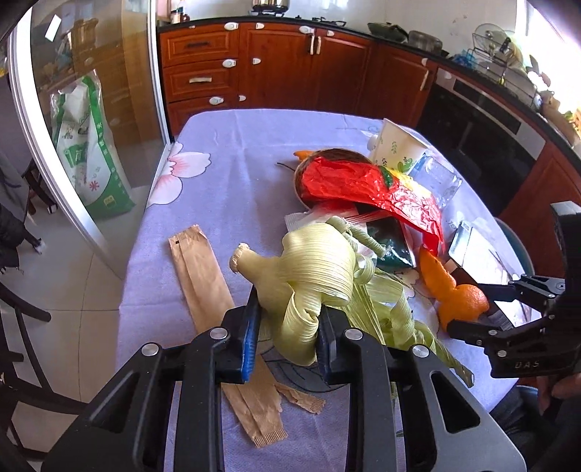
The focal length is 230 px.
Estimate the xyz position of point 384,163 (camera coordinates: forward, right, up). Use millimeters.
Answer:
(235, 110, 84)

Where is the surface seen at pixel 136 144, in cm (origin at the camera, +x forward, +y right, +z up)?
(76.0, -67.4, 40.3)

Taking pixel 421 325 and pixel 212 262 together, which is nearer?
pixel 421 325

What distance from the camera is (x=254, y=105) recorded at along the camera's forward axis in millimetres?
1135

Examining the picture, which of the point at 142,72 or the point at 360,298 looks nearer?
the point at 360,298

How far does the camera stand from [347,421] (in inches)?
4.77

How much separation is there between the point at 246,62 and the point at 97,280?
1.246 m

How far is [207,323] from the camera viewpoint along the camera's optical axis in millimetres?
158

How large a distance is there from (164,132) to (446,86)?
57.60 inches

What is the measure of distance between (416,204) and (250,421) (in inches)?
9.41

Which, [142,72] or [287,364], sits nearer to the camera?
[287,364]

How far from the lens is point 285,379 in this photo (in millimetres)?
141

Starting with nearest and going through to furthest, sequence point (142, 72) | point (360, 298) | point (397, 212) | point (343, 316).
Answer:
point (343, 316), point (360, 298), point (397, 212), point (142, 72)

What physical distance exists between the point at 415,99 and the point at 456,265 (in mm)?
1053

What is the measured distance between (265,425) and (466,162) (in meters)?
1.022

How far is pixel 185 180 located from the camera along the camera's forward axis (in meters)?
0.264

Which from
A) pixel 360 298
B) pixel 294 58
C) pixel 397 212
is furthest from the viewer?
pixel 294 58

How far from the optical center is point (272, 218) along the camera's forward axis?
0.776ft

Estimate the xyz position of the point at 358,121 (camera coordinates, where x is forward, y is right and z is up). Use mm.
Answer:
(461, 160, 267)

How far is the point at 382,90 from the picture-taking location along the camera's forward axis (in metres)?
1.045

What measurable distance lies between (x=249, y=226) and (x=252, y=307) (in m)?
0.142

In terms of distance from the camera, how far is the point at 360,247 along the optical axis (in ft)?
0.447

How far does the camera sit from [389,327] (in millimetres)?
135
